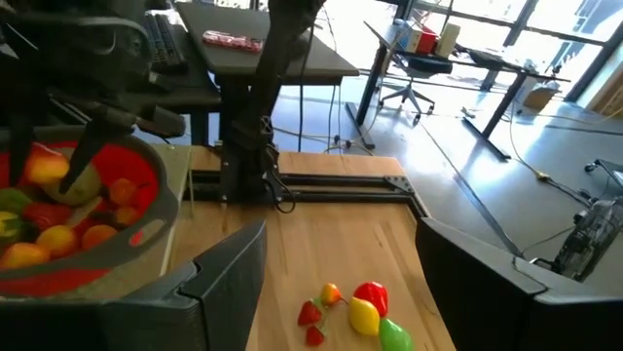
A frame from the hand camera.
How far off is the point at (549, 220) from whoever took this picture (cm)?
The distance from the camera to the point at (549, 220) is 232.4 cm.
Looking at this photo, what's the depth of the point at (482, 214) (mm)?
The point at (482, 214) has a depth from the camera of 2222 mm.
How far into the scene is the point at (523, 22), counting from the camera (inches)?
In this image, the depth of the point at (523, 22) is roughly 156.7 in.
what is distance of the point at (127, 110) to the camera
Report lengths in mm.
The z-distance from the camera to the point at (127, 110) is 281 mm.
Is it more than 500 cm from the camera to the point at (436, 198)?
no
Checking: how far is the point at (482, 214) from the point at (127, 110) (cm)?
The real-world distance between the point at (482, 214) and the point at (127, 110) is approximately 238.0 cm.
